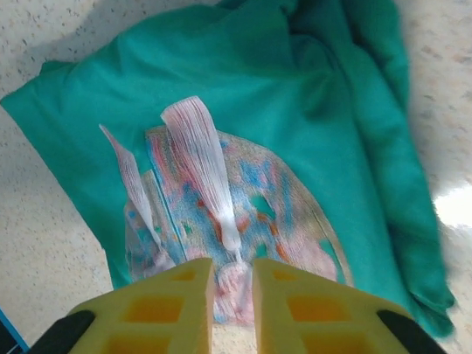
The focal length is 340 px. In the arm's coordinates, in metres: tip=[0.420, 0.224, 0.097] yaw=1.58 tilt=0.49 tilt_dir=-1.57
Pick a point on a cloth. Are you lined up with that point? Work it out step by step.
Cloth: pixel (295, 63)
Spot straight below the gripper: (294, 183)
Offset right in the picture ≈ -0.006 m
Offset up in the picture ≈ 0.045 m
Picture right, in the arm's axes = (cos(yaw), sin(yaw)) = (cos(1.58), sin(1.58)) = (-0.009, 1.000)
Picture up, in the arm's axes = (-sin(yaw), cos(yaw)) = (-1.000, -0.009)
Move = offset right × picture right + offset up × picture up = -0.006 × (-0.009, 1.000) + 0.045 × (-1.000, -0.009) = (-0.045, -0.006) m
Goal = tip + move = (0.420, 0.224) + (-0.045, -0.006) = (0.375, 0.218) m
Length of the move = √((-0.045)² + (-0.006)²) = 0.045 m
Lined up (within 0.02 m)? 0.045 ≥ 0.02, so no
